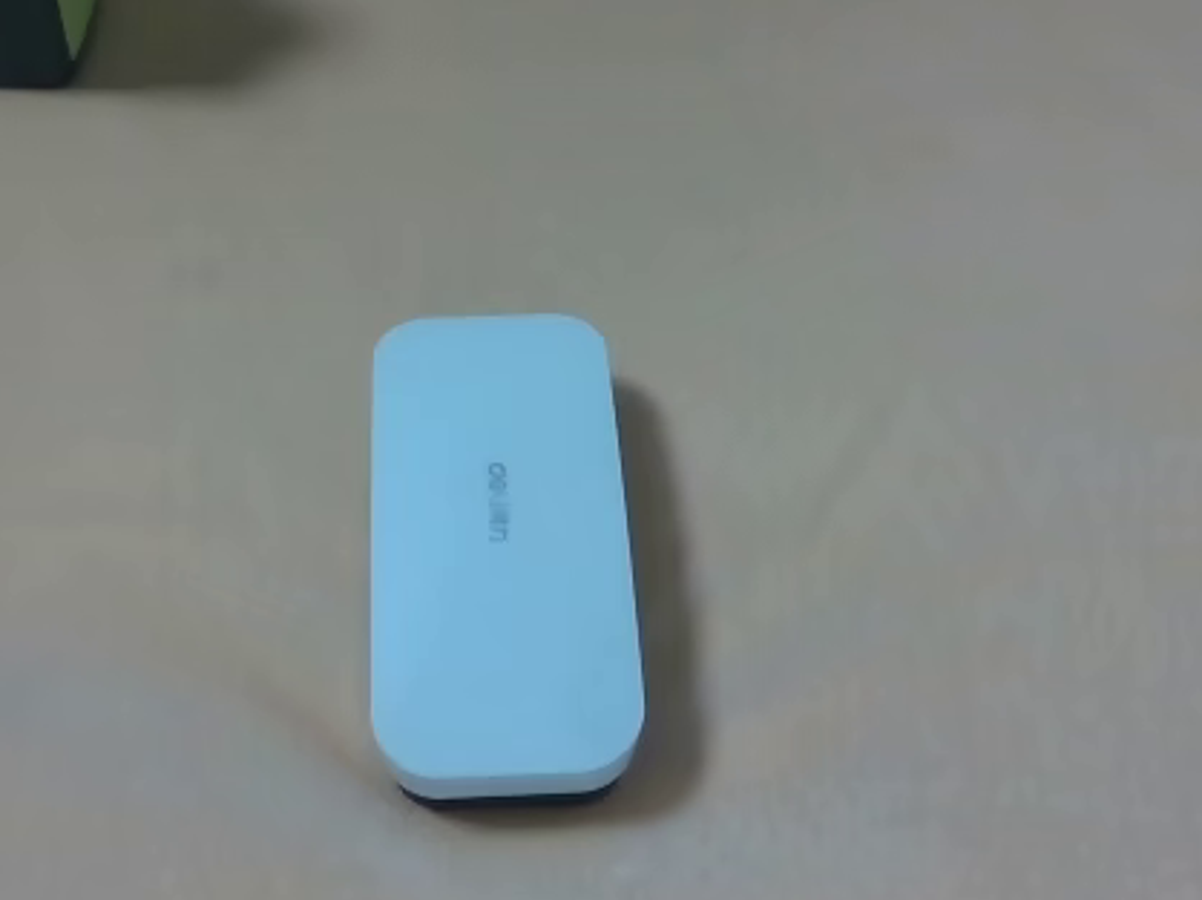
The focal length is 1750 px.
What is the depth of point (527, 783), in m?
0.36
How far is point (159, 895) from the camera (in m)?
0.36
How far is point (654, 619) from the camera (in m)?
0.41
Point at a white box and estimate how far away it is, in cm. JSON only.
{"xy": [498, 553], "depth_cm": 38.5}
